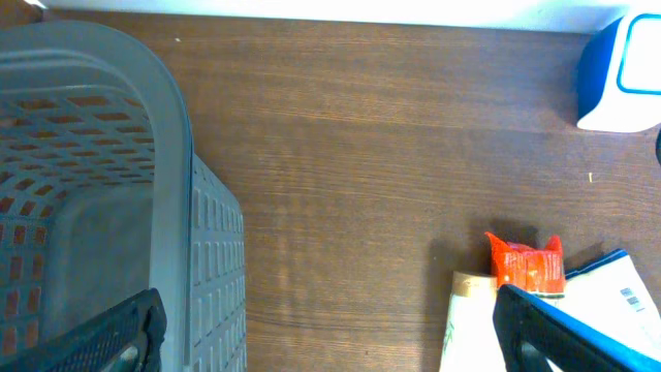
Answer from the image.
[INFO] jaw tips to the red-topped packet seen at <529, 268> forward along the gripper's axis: 9.0 in
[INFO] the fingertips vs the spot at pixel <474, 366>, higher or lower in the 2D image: Higher
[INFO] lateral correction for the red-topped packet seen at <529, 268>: 8.8 in to the right
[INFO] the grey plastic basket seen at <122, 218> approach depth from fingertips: 11.7 in
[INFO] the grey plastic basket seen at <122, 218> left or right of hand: Left
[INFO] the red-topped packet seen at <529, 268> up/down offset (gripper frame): 7.0 in down
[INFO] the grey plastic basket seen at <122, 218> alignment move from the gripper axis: 10.7 in to the left, 6.1 in down
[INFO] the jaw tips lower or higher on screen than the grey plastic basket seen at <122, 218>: Lower
